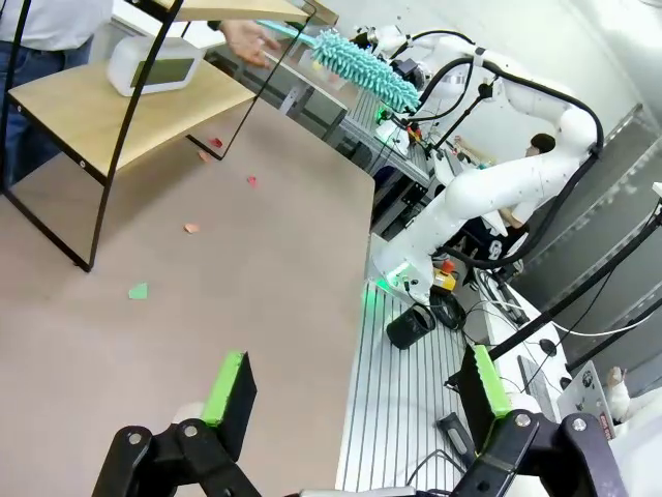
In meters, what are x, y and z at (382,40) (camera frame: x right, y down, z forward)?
(0.272, -1.187, 1.840)

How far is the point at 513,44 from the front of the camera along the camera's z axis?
2976mm

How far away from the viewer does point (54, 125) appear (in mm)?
309

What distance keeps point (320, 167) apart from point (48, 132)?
73.4 cm

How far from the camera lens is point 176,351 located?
43.0 centimetres

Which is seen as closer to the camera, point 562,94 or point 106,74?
point 106,74

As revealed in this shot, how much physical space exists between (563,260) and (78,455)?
3.898 meters

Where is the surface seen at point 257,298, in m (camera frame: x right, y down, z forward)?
(-0.117, 0.068, 0.567)

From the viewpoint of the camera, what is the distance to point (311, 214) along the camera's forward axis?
0.811m

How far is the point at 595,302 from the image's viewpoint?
2.660 meters

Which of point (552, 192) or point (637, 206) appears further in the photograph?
point (637, 206)

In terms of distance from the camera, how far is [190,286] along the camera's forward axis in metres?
0.507

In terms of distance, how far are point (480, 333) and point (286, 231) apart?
29.80 inches

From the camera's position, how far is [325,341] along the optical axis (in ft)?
1.946

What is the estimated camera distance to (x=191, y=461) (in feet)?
0.279

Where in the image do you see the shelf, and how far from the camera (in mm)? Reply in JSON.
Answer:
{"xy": [92, 108], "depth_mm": 361}

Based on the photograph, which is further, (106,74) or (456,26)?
(456,26)

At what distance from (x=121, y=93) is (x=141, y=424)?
0.400m
